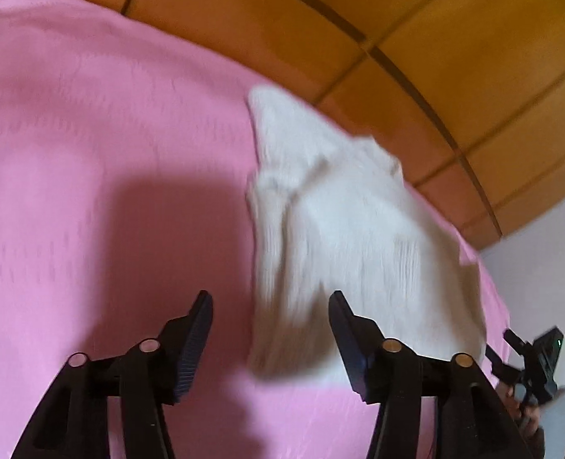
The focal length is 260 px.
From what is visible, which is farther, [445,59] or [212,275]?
[445,59]

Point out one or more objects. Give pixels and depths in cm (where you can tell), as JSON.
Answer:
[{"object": "pink bed", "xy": [64, 164], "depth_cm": 10.1}, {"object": "wooden wardrobe", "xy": [459, 39]}]

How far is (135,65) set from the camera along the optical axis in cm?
18.0

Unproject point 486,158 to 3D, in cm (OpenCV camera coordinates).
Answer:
(61.2, -21.3, 56.9)

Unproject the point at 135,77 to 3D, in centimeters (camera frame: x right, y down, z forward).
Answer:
(-12.8, -13.6, 17.2)

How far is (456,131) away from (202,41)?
0.596 meters

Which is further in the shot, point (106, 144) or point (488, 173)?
point (488, 173)

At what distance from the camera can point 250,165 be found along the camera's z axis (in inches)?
8.10

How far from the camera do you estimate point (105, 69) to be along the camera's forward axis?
0.503 feet

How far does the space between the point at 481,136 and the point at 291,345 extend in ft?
2.361

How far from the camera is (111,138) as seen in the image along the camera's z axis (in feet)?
0.425

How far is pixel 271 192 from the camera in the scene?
0.641 ft

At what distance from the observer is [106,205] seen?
111 mm

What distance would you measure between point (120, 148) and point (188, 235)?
0.073m

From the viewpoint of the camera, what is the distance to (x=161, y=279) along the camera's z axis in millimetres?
115

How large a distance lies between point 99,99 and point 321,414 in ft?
0.895

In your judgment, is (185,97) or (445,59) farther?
(445,59)

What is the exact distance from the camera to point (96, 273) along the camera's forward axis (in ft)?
0.308
